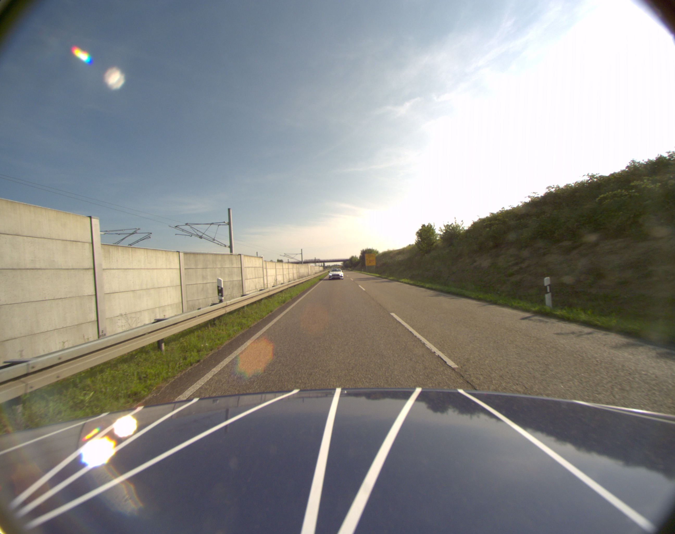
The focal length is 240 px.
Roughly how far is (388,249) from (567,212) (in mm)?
61988

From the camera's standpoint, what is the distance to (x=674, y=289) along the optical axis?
21.5 feet

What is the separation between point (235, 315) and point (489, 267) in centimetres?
1574

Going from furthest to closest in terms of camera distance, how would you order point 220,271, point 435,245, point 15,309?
1. point 435,245
2. point 220,271
3. point 15,309

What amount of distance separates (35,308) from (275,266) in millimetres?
28893

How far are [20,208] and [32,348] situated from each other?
425cm

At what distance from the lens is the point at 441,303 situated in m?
10.1

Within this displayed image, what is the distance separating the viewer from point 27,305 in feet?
23.5

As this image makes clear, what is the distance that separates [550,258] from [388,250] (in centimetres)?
6065

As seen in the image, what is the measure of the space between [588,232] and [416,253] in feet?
94.8

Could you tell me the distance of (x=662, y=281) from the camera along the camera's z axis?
6883 mm

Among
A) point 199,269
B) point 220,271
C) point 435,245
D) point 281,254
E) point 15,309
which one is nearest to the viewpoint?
point 15,309

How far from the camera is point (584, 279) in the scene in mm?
9016

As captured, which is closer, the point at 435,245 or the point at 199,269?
the point at 199,269

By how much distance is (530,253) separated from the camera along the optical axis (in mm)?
14075

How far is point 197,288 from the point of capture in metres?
15.3

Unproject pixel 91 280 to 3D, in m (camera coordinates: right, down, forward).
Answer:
(-9.50, 0.43, 9.12)

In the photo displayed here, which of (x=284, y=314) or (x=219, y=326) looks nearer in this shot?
(x=219, y=326)

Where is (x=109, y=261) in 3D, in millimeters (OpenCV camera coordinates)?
(-9546, -332, 9882)

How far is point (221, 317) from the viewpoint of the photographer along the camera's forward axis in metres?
6.09

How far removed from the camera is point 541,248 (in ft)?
44.9

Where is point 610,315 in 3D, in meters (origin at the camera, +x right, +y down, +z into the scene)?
(8.13, 1.37, 7.09)

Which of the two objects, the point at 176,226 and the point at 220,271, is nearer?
the point at 220,271
